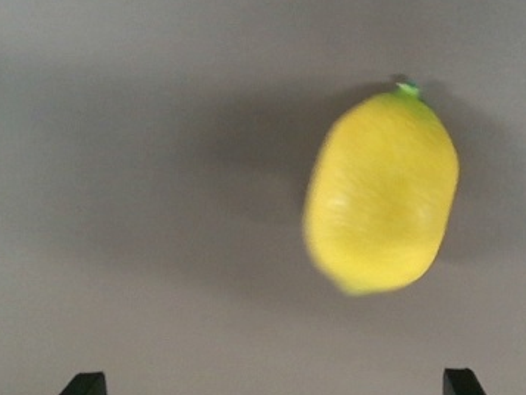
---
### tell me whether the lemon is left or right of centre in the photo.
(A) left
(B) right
(B)

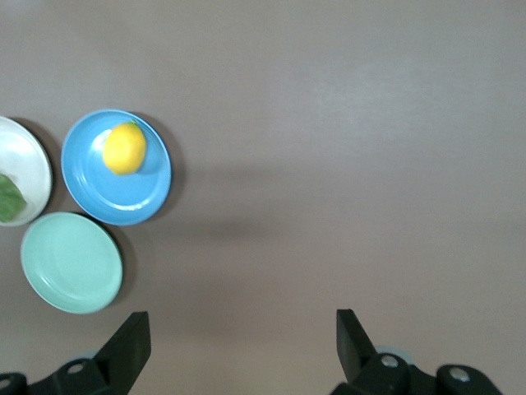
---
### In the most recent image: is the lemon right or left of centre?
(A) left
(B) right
(A)

